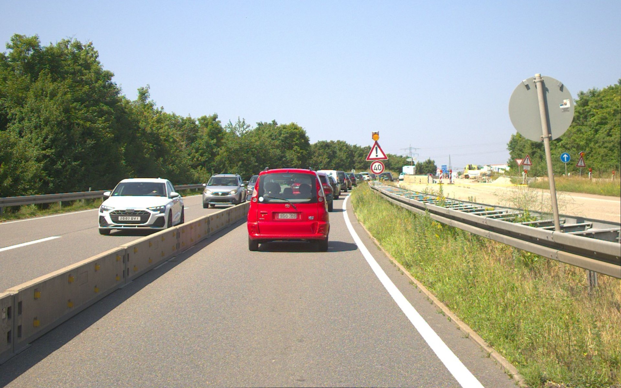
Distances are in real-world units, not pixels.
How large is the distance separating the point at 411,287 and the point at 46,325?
6.49 meters

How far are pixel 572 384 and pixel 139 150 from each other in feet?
221

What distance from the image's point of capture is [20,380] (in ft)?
27.2

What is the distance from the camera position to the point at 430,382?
8.31 metres

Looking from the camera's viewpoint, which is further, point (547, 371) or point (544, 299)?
point (544, 299)

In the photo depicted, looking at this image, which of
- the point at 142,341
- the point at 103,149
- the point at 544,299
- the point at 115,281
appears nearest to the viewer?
the point at 142,341

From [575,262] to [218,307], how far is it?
4290 millimetres

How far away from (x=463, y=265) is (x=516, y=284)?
10.6ft

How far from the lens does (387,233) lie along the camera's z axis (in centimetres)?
2535

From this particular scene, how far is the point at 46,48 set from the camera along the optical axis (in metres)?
59.5

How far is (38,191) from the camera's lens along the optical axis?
48158 mm

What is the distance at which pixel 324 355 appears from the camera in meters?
9.46

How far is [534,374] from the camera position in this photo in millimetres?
8020

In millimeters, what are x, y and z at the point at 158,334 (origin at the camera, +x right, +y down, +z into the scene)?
(-1439, 1378, 10647)

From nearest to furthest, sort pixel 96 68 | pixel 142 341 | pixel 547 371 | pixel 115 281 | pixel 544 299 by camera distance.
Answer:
pixel 547 371, pixel 142 341, pixel 544 299, pixel 115 281, pixel 96 68

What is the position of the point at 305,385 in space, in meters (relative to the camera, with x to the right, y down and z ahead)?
(-0.03, 1.44, 8.22)

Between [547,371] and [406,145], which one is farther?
[406,145]

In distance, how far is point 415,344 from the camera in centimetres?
1015

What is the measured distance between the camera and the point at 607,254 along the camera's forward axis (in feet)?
30.5

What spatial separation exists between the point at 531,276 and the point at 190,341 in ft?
14.1

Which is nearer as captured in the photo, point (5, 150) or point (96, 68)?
point (5, 150)

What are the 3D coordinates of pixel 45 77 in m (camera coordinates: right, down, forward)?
(-14.21, -6.05, 59.86)

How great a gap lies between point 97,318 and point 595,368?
5.59m
